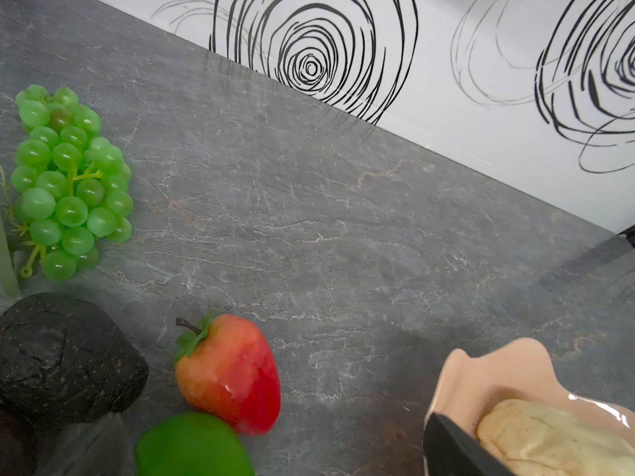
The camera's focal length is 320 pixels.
Work out how far the strawberry seen at (228, 382) is from the camera's viewpoint. Measure in millimeters. A rough figure will do. Just the number.
=> 183
will need to grip the strawberry seen at (228, 382), how wide is it
Measure in millimeters. A rough figure will do. Just the number.
=> 62
